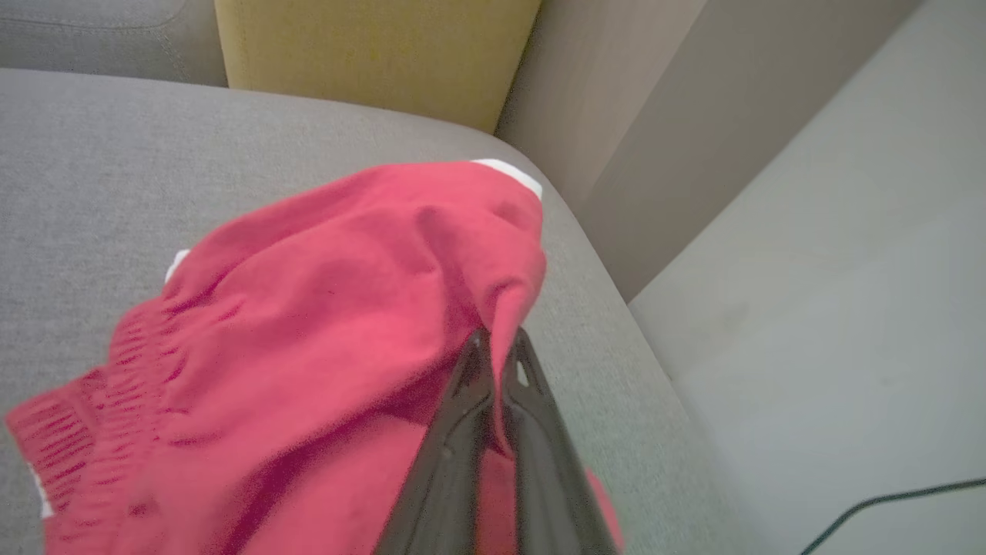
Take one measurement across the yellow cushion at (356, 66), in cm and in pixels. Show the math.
Physical size ≈ 29.8 cm
Edge pixels: (226, 66), (516, 66)
Size in the image = 516 − 226 = 290 px
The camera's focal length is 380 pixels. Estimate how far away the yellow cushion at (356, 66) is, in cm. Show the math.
Depth = focal length × physical size ÷ size in the image = 380 × 29.8 ÷ 290 = 39.0 cm
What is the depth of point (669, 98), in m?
0.30
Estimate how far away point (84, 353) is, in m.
0.14
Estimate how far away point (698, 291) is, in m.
0.46
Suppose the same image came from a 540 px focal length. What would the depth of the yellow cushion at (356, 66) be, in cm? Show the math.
Depth = focal length × physical size ÷ size in the image = 540 × 29.8 ÷ 290 = 55.5 cm
